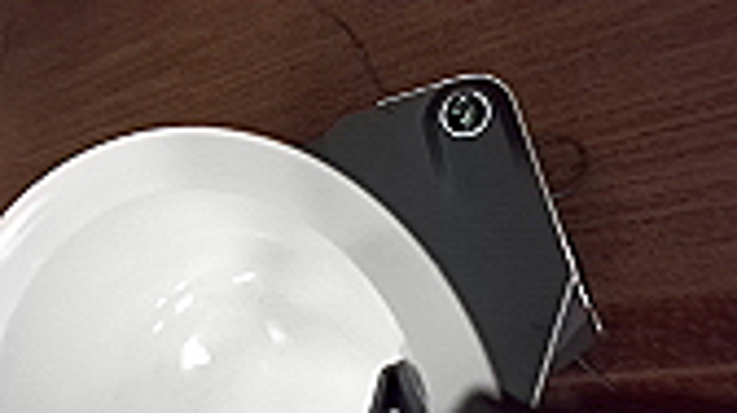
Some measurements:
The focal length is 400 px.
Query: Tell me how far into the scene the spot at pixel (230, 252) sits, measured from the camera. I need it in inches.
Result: 5.8
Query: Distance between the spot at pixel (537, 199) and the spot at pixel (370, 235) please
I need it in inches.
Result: 12.5
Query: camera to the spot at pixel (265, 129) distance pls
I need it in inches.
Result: 28.3
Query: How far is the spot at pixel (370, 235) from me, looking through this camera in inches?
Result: 5.1
